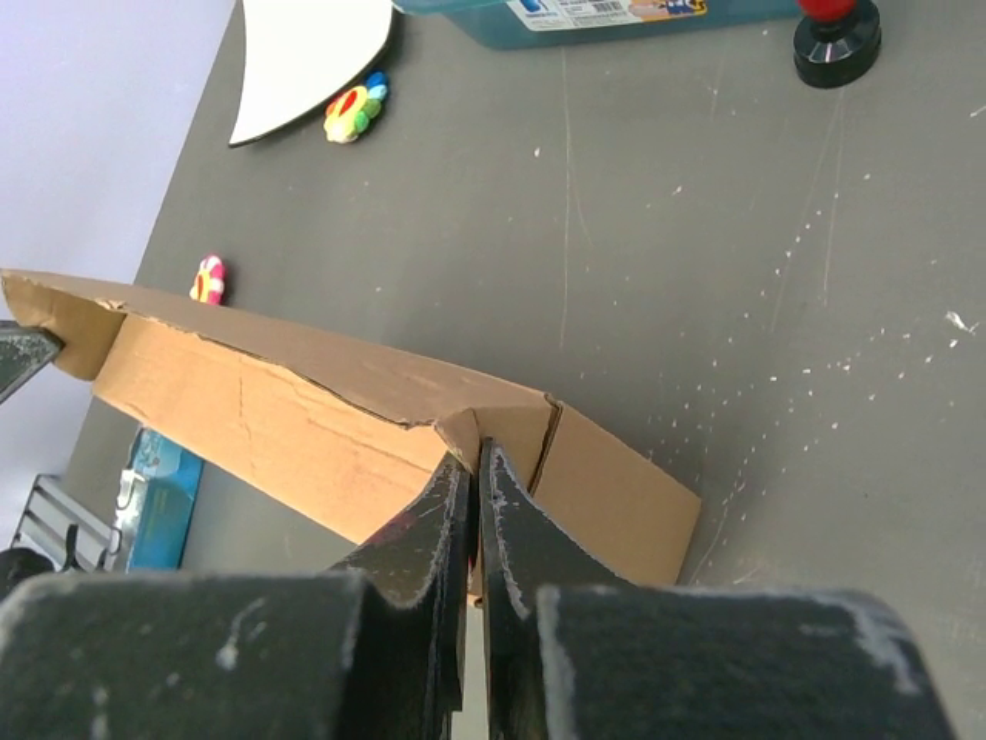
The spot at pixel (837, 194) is 0 mm above the table.
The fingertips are 203 mm off the table.
